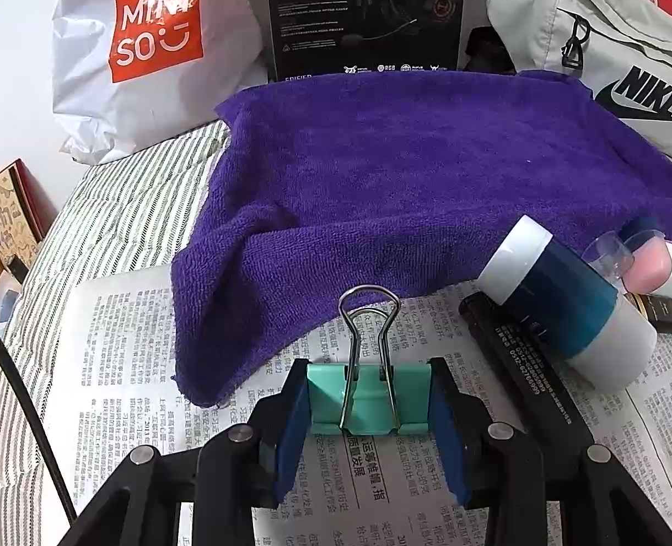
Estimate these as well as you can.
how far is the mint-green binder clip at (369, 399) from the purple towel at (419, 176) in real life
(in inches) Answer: 5.7 inches.
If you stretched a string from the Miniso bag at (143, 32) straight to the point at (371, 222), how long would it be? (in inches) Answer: 10.2 inches.
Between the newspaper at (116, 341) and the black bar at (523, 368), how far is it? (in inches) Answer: 7.2 inches.
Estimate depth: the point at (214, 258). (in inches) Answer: 4.4 inches.
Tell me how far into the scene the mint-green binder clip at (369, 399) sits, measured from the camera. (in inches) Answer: 4.2 inches.
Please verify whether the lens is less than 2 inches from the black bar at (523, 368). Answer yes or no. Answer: No.
